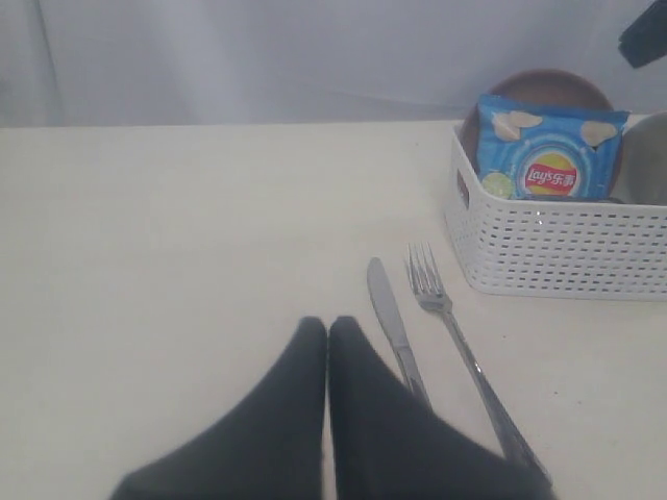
<question>Point (374, 188) — depth?
A) 21.6 inches B) 41.8 inches C) 11.2 inches</question>
<answer>A</answer>
<question>From this vantage point, how far off is point (258, 42)?
A) 5.9 inches B) 61.8 inches C) 28.3 inches D) 12.9 inches</question>
<answer>C</answer>
<question>What's the depth of point (23, 460) in this frame?
A) 18.5 inches B) 11.4 inches</question>
<answer>B</answer>
<question>Which one is more in the foreground, point (617, 352) or point (353, 366)?
A) point (353, 366) B) point (617, 352)</question>
<answer>A</answer>
<question>34 inches: is point (533, 122) farther than that from the camera?
A) Yes B) No</question>
<answer>B</answer>
<question>How far does point (398, 188) lie from the point of view of this shot?
A) 44.3 inches B) 90.3 inches C) 21.7 inches</question>
<answer>C</answer>
